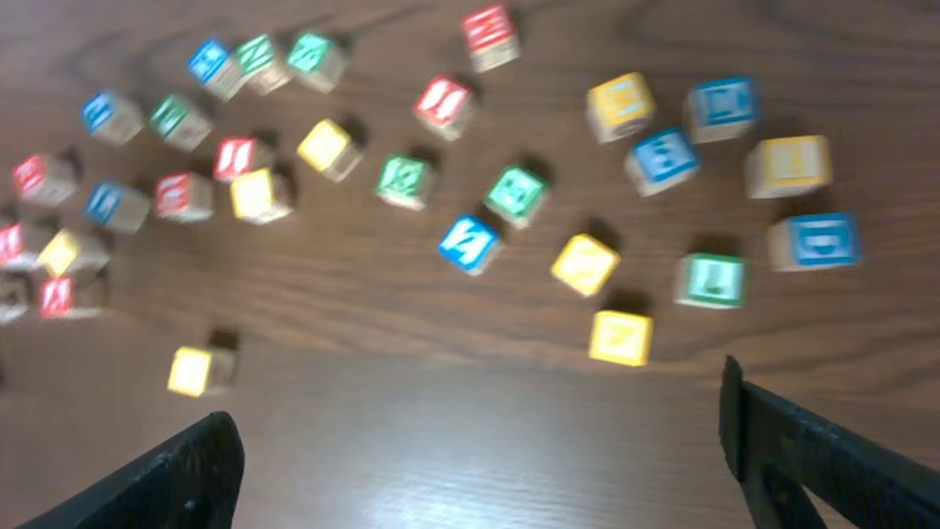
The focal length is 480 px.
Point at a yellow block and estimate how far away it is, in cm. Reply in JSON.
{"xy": [622, 332], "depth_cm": 29.8}
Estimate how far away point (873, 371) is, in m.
0.293
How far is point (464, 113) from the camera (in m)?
0.357
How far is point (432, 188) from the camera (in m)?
0.370
